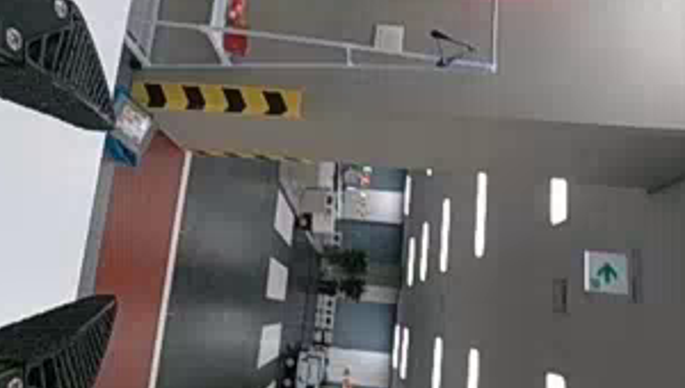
I want to know how far the spot at (496, 375) is from the camera. I need it in feet.

The range from the camera to the spot at (496, 375) is 18 feet.

distance from camera to the spot at (320, 204), in feet?

The picture puts the spot at (320, 204) at a depth of 29 feet.

In this picture, how far from the camera is the spot at (633, 327), in feet?

The distance between the camera and the spot at (633, 327) comes out to 10 feet.

